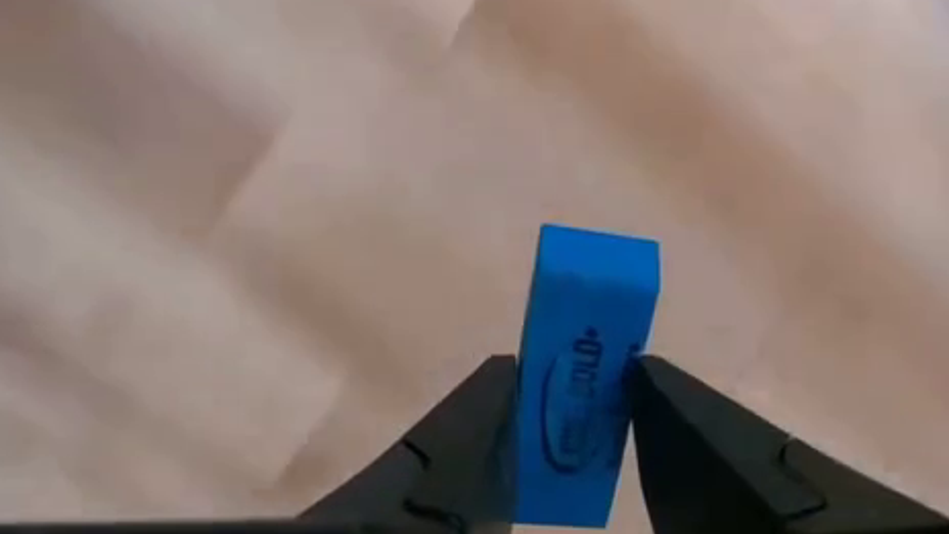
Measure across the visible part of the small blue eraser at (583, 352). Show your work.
True span ≈ 4.9 cm
Edges: (553, 525), (604, 234)
Span in pixels = √((604 − 553)² + (525 − 234)²) = 295 px
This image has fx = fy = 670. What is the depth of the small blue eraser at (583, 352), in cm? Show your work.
Distance = focal length × true span ÷ span in pixels = 670 × 4.9 ÷ 295 = 11.1 cm
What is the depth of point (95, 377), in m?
0.16
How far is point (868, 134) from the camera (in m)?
0.18
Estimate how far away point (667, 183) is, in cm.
17.8
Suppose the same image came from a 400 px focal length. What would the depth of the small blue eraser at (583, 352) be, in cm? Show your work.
Distance = focal length × true span ÷ span in pixels = 400 × 4.9 ÷ 295 = 6.6 cm
